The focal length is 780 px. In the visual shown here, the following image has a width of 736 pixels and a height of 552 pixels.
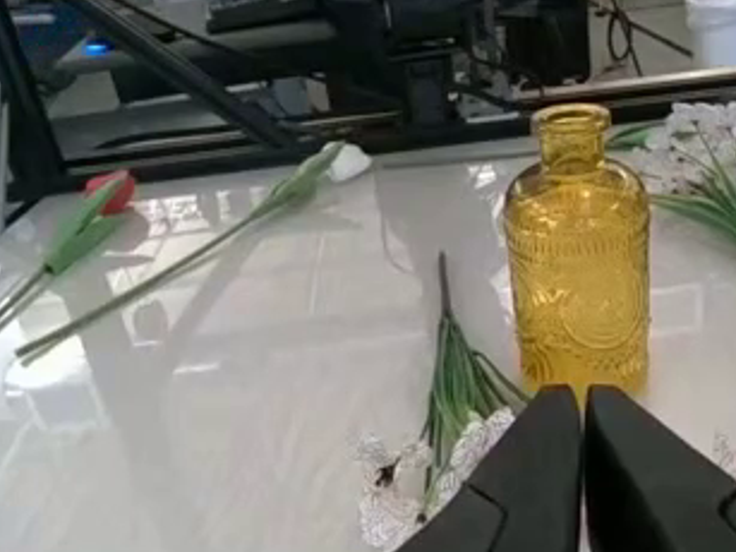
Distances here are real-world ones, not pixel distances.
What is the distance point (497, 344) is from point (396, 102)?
47.0cm

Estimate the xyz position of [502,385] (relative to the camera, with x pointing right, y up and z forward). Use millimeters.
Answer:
(65, -53, 367)

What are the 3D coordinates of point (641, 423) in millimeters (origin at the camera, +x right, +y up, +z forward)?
(32, -17, 86)

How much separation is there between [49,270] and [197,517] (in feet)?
1.059

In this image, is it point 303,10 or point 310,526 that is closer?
point 310,526

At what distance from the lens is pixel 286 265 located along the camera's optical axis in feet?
1.773

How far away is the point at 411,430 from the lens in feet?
1.162

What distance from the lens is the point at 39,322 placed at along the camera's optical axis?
523 mm

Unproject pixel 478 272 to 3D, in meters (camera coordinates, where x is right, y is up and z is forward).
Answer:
(0.070, 0.002, 0.482)

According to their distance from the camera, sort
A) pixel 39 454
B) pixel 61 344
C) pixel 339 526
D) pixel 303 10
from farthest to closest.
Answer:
pixel 303 10
pixel 61 344
pixel 39 454
pixel 339 526

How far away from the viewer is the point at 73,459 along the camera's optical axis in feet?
1.249

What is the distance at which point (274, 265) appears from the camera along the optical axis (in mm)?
543

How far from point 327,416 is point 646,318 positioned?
15.7 centimetres

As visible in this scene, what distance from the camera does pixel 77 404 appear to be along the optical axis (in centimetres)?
42.5

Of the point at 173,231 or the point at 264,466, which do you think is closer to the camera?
the point at 264,466

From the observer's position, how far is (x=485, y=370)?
0.373 metres

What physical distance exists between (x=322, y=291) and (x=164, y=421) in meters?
0.135

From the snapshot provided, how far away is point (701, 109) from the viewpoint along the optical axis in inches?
21.24

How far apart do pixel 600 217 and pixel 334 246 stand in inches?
10.64

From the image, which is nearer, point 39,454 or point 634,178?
point 634,178

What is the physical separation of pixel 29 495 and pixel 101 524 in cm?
4.5

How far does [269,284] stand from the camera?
1.699 ft

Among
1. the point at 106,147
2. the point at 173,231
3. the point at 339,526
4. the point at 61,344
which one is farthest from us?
the point at 106,147
